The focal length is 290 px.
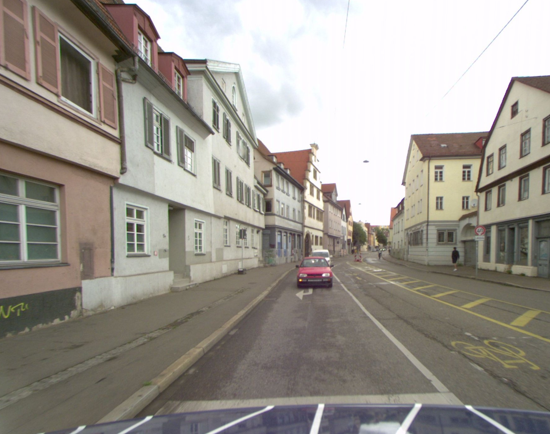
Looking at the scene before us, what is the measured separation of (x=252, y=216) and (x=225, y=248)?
19.7 feet

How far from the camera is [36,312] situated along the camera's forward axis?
651cm

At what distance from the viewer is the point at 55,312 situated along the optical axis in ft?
22.8

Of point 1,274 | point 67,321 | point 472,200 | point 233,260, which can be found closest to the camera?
point 1,274

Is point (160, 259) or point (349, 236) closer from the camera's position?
point (160, 259)

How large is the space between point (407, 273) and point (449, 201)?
33.6 feet

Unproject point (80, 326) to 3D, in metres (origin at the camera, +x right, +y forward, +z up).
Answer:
(-4.51, 7.32, -2.64)

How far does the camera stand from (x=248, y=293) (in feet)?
39.2

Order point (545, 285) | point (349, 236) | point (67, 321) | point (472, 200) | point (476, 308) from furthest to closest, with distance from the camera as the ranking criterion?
1. point (349, 236)
2. point (472, 200)
3. point (545, 285)
4. point (476, 308)
5. point (67, 321)

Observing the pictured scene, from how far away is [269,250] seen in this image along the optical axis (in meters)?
28.2

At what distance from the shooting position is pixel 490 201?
2075 centimetres

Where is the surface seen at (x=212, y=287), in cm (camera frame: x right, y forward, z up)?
(-283, 1384, -335)

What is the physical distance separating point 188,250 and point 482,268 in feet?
71.4

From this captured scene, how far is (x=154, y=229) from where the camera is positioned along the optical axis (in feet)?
36.3

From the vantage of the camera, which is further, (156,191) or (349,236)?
(349,236)

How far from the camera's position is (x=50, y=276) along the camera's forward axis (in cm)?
698

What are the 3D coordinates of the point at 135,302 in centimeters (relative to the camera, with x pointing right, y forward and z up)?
(-424, 948, -271)

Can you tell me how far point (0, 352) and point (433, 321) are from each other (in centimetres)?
888

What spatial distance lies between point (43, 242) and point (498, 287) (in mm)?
18081

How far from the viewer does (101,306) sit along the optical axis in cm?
822

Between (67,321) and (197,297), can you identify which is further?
(197,297)

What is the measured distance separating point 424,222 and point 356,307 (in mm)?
22646

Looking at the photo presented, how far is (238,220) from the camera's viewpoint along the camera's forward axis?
1999 cm
